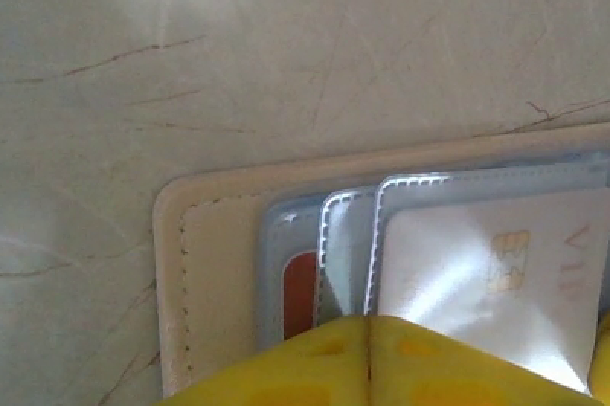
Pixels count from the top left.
From the fingertips, the distance to the holder at (212, 244) comes to 30mm.
The white card at (494, 267) sits 30mm from the gripper's fingertips.
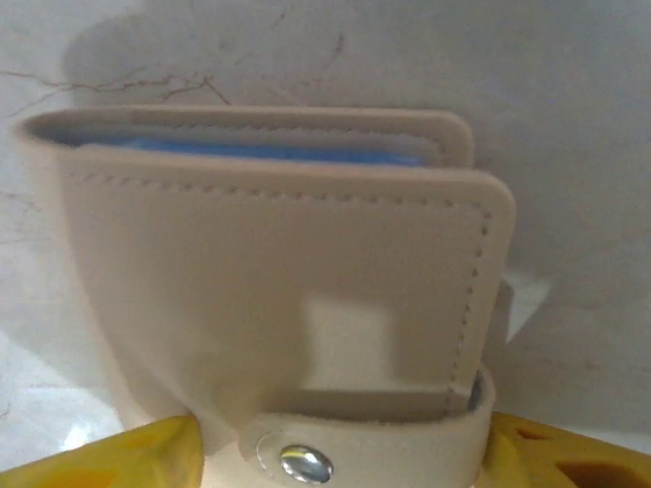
From the fingertips, the distance to the beige wallet at (276, 279) comes to 44mm.
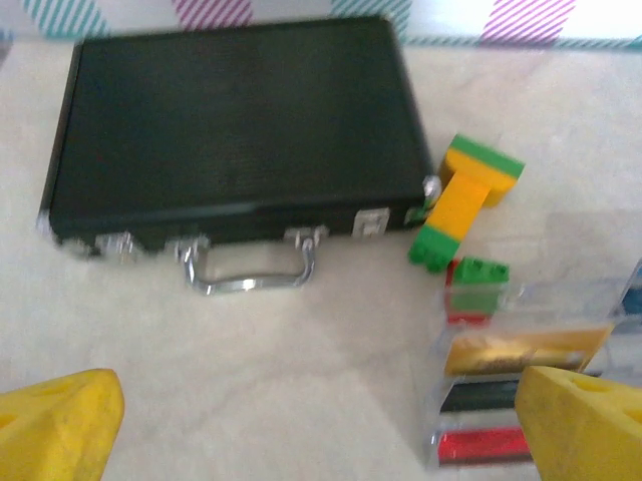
From the fingertips, the distance to the black case at (242, 120) comes to 262mm.
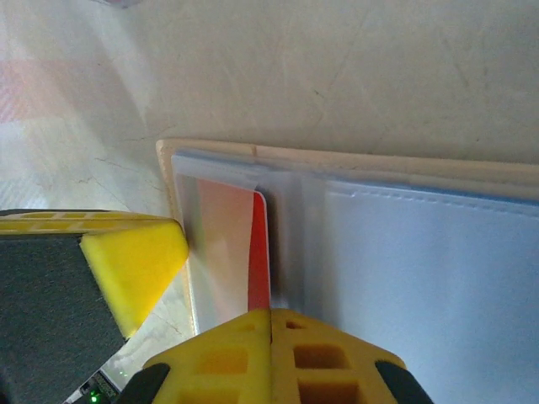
From the fingertips, the distance to the red card at (259, 253) comes to 21mm.
